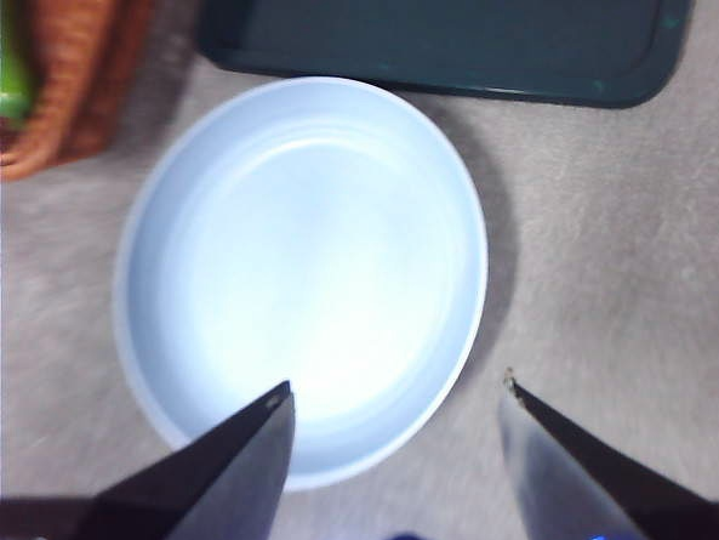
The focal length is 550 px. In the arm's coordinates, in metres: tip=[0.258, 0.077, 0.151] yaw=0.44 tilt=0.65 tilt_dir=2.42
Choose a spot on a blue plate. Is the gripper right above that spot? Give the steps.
Blue plate: pixel (241, 158)
Spot straight below the gripper: (484, 416)
Gap right in the image ≈ -0.136 m
Gap up in the image ≈ 0.144 m
Image right, in the arm's axes = (cos(yaw), sin(yaw)) = (cos(0.44), sin(0.44)) = (0.905, 0.426)
Image up, in the arm's axes = (-sin(yaw), cos(yaw)) = (-0.426, 0.905)
Move = gap right × image right + gap up × image up = -0.136 × (0.905, 0.426) + 0.144 × (-0.426, 0.905) = (-0.184, 0.072) m
Goal = tip + move = (0.258, 0.077) + (-0.184, 0.072) = (0.074, 0.149) m
Length of the move = √((-0.184)² + 0.072²) = 0.198 m
Lined up (within 0.02 m)? 0.198 ≥ 0.02, so no
